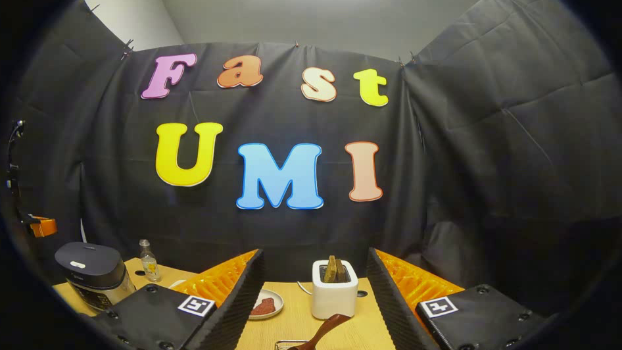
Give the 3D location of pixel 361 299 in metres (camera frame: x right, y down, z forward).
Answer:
(0.167, 0.492, 0.593)

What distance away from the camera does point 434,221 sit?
85.2 cm

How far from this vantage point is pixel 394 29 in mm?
1650

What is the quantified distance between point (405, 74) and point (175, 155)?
136.4cm

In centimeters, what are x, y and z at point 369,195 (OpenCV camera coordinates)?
(26.0, 10.7, 91.6)

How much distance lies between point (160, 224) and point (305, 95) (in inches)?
38.14

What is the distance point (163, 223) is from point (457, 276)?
4.314 ft

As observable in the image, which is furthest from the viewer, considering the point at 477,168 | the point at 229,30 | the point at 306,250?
the point at 229,30

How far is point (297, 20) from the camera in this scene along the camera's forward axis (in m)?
1.770

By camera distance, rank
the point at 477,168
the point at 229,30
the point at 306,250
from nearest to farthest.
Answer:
the point at 477,168 → the point at 306,250 → the point at 229,30

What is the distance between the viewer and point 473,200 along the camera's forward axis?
658mm

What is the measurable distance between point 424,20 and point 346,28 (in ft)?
2.958

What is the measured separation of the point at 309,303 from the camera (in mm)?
584

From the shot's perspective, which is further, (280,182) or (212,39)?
(212,39)

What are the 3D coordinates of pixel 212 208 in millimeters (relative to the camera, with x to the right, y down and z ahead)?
(-414, 163, 811)

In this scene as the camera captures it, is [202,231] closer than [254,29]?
Yes

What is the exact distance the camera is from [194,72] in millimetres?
820

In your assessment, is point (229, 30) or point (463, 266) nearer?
point (463, 266)

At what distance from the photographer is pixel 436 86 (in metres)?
0.846

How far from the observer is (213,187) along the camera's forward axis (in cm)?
81.9

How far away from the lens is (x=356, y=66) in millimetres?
1027

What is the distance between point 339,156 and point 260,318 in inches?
30.66

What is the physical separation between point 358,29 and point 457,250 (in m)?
2.490
